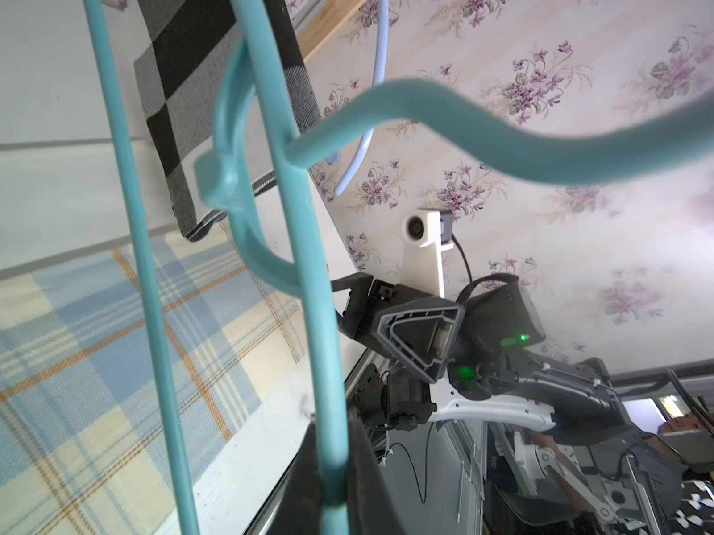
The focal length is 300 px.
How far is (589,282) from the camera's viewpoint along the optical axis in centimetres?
69.4

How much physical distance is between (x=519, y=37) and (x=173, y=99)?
655 mm

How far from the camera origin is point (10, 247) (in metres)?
0.258

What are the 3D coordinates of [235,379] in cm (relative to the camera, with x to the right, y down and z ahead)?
(-16.1, 13.8, 38.7)

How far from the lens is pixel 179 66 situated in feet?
1.052

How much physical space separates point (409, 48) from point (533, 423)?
73.5cm

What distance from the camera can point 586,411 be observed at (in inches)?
17.81

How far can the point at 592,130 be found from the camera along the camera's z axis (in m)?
0.620

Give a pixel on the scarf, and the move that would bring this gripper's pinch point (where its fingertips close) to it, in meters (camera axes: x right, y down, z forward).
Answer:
(53, 370), offset (-0.260, 0.036, 0.150)

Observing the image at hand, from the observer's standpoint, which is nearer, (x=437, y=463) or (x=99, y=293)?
(x=99, y=293)

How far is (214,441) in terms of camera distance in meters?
0.342

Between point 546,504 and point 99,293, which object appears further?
point 546,504

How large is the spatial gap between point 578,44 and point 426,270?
608 mm

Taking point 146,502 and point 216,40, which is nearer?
point 146,502

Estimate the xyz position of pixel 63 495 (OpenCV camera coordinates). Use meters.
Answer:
(-0.239, 0.174, 0.229)

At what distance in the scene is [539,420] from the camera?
0.469 meters

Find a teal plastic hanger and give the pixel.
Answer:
(317, 324)

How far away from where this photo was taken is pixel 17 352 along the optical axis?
0.231 metres

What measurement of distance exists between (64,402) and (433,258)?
35.0cm
